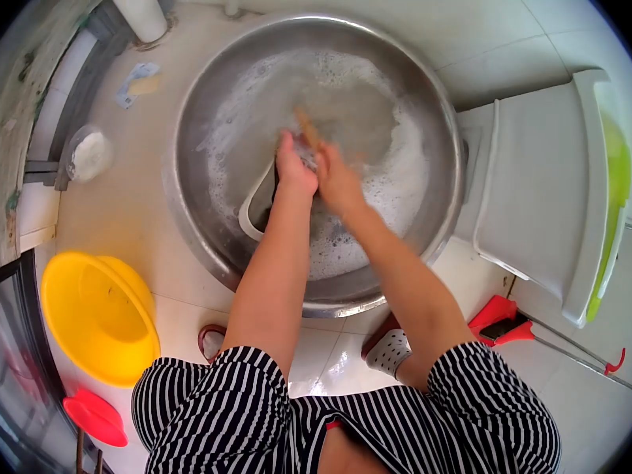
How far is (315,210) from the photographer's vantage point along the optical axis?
1.573 ft

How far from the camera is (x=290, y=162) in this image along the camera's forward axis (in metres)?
0.382

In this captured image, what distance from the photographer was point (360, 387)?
24.25 inches

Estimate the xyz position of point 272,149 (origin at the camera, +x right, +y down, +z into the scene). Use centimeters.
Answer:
(-8.0, -16.4, 42.5)

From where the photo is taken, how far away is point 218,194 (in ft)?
1.360

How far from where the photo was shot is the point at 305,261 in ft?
1.109

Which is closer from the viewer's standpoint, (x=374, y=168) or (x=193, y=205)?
(x=193, y=205)

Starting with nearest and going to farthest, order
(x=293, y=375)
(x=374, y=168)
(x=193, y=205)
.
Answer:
1. (x=193, y=205)
2. (x=374, y=168)
3. (x=293, y=375)

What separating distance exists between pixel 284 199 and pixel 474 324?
0.837m

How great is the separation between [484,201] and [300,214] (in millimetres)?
359

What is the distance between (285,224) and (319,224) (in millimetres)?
154

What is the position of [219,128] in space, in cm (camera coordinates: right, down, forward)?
(-17.8, -20.2, 39.2)

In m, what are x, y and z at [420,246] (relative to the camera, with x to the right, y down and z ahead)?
(0.234, 0.020, 0.506)

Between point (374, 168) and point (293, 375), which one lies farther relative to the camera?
point (293, 375)

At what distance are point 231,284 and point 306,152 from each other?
0.259 metres

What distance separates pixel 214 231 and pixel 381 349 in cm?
48.9

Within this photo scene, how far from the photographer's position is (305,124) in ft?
1.377

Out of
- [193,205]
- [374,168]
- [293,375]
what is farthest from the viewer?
[293,375]

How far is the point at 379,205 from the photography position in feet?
1.614

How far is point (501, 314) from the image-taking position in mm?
701

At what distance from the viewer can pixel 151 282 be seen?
0.436m

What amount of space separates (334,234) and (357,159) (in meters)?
0.161
